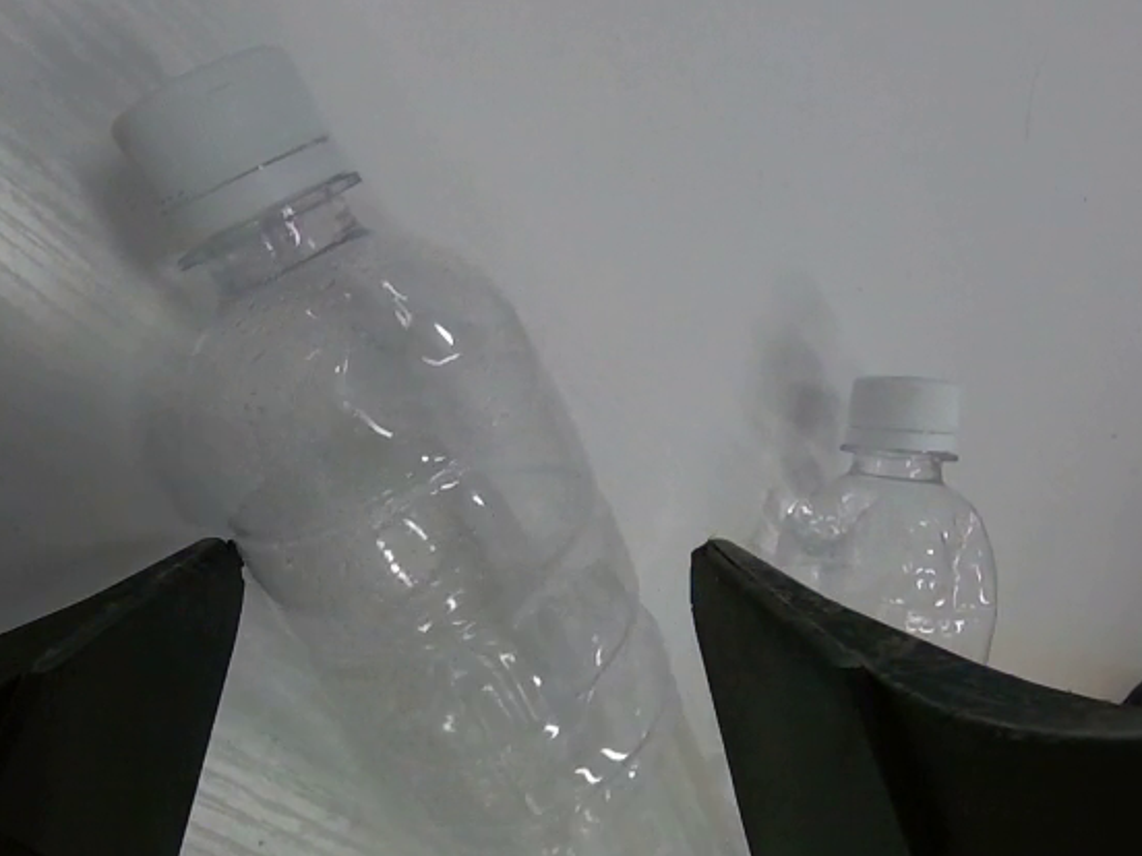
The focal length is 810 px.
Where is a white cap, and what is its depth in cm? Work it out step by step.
Location: (228, 139)
Edge pixels: (191, 71), (261, 209)
Span in pixels = sqrt((261 - 191)^2 + (209 - 71)^2) = 155 px
Actual span: about 2.6 cm
Depth = focal length * actual span / span in pixels = 810 * 2.6 / 155 = 13.6 cm
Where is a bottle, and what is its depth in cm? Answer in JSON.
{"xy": [365, 416], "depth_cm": 16.2}
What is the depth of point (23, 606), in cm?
14.2
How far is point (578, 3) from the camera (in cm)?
19.4
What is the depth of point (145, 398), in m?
0.149
